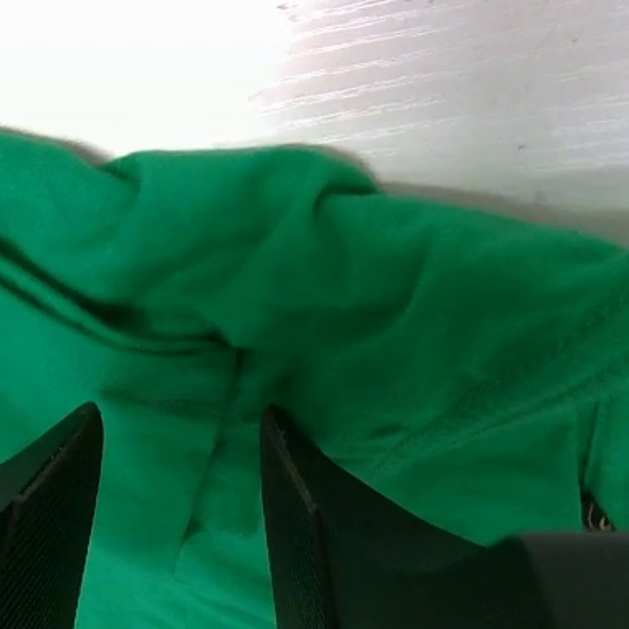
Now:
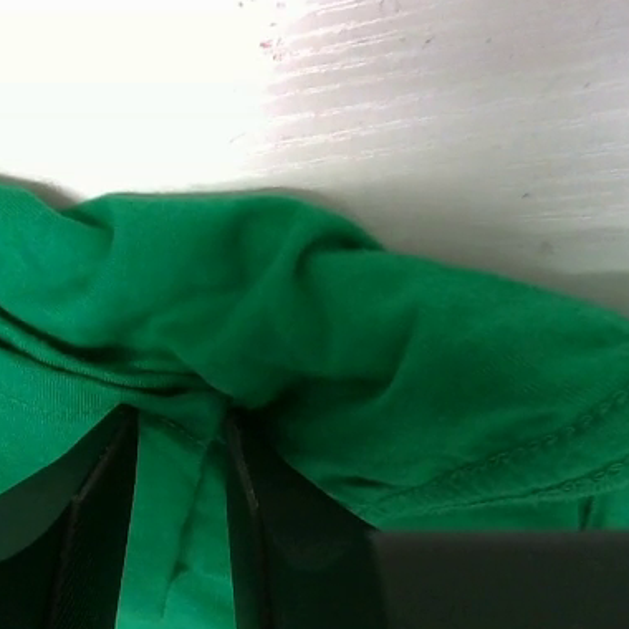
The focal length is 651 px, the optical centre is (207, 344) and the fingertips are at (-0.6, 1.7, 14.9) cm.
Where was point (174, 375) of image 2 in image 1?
[191, 331]
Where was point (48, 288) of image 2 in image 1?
[77, 240]
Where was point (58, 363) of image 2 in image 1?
[79, 320]
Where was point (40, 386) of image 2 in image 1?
[61, 344]
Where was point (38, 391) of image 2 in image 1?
[59, 349]
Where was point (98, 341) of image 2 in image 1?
[121, 293]
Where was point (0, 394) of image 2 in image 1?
[25, 350]
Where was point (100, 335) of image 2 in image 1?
[124, 286]
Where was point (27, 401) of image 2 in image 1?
[49, 358]
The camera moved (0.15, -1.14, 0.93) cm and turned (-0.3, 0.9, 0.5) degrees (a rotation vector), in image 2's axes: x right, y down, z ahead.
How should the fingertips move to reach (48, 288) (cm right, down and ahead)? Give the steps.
In image 1: (77, 240)
Lens distortion: small
Without the rotation = (77, 240) rotated by (0.3, -0.9, -0.5) degrees = (65, 237)
Parallax in y = 237 - 288 = -51 px
Pixels from centre = 237 - 344 = -107 px
Depth = (focal length * move down - pixels from centre * move ahead) / parallax = (651 * (-1.14) - (-107) * 0.93) / (-51) = (-742.14 - (-99.51)) / (-51) = -642.63 / (-51) = 12.6 cm
Right of the camera = (x - centre x) * depth / focal length = (48 - 207) * 12.6 / 651 = -3.1 cm
Down from the camera = (y - centre y) * depth / focal length = (288 - 344) * 12.6 / 651 = -1.1 cm
From the fingertips = (right, down, depth) - fingertips = (-3.1, -1.1, 12.6) - (-0.6, 1.7, 14.9) = (-2.5, -2.8, -2.3) cm
Would closing now pinch that exact spot? no
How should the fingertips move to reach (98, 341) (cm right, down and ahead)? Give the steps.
In image 1: (121, 293)
Lens distortion: small
Without the rotation = (121, 293) rotated by (0.3, -0.9, -0.5) degrees = (110, 290)
Parallax in y = 290 - 341 = -51 px
Pixels from centre = 290 - 344 = -54 px
Depth = (focal length * move down - pixels from centre * move ahead) / parallax = (651 * (-1.14) - (-54) * 0.93) / (-51) = (-742.14 - (-50.22)) / (-51) = -691.92 / (-51) = 13.6 cm
Right of the camera = (x - centre x) * depth / focal length = (98 - 207) * 13.6 / 651 = -2.3 cm
Down from the camera = (y - centre y) * depth / focal length = (341 - 344) * 13.6 / 651 = -0.1 cm
From the fingertips = (right, down, depth) - fingertips = (-2.3, -0.1, 13.6) - (-0.6, 1.7, 14.9) = (-1.7, -1.8, -1.3) cm
Would closing now pinch that exact spot? no
